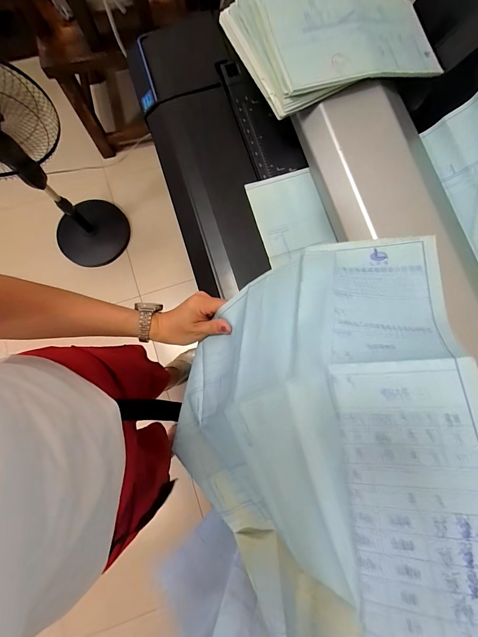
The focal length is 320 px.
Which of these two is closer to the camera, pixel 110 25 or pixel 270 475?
pixel 270 475

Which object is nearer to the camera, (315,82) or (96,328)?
(96,328)

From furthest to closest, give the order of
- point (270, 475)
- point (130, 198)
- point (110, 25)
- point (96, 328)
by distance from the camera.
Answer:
point (130, 198) > point (110, 25) > point (96, 328) > point (270, 475)

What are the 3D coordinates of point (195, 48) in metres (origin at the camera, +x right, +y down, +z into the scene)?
(-0.094, -0.594, 0.684)

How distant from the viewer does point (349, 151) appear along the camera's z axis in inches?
24.02

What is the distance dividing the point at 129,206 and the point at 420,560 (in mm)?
1689

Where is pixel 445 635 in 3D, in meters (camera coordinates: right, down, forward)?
(0.089, 0.136, 0.138)

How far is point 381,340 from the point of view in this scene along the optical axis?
22.2 centimetres

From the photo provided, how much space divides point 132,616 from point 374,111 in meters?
1.796

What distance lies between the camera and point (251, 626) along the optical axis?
412 mm

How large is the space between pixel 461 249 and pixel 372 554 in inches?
26.00

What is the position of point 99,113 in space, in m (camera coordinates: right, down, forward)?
(-0.785, -1.155, 1.786)

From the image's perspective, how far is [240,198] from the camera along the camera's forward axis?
0.579 metres

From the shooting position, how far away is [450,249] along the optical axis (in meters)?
0.642

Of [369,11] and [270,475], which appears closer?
[270,475]

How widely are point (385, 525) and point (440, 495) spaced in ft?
0.102

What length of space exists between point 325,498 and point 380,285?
0.168 meters

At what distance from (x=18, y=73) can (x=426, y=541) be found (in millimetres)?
1082

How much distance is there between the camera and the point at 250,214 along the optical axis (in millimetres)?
574

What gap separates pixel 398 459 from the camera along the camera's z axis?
17.0 centimetres

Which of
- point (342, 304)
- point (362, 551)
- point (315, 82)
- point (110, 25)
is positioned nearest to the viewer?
point (362, 551)

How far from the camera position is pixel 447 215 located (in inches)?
24.61

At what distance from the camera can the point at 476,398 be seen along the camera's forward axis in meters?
0.170
